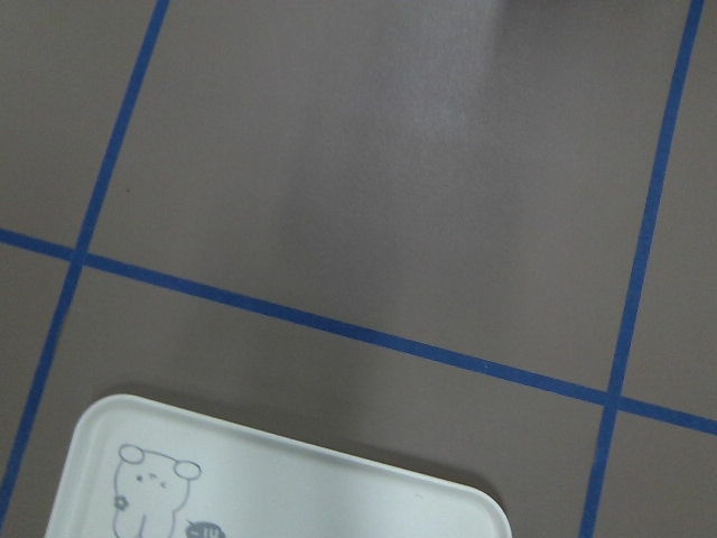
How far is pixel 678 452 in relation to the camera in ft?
1.21

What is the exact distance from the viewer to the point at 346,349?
0.38m

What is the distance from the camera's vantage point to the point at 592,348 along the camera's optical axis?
0.38 m

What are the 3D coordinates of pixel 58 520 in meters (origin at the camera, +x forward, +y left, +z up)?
(0.360, 0.210, -0.178)

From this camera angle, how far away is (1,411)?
1.228ft

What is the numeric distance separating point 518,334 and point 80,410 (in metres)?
0.32

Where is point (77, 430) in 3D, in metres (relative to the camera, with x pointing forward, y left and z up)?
(0.363, 0.198, -0.115)

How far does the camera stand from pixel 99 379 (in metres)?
0.38

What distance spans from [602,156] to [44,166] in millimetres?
425

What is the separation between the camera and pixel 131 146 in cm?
39.5

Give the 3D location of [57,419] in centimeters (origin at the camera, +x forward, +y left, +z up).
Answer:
(37.3, 21.8, -11.1)

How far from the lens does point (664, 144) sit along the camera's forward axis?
1.286ft

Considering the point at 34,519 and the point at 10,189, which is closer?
the point at 34,519

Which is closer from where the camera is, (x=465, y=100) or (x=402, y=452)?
(x=402, y=452)

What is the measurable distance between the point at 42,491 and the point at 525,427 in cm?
35.0

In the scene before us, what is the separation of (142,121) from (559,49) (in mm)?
327

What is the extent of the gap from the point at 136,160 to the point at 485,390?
313 mm

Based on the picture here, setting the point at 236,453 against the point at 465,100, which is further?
the point at 465,100

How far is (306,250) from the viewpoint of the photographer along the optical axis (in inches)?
15.17

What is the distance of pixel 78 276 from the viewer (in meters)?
0.39

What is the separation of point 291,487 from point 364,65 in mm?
318
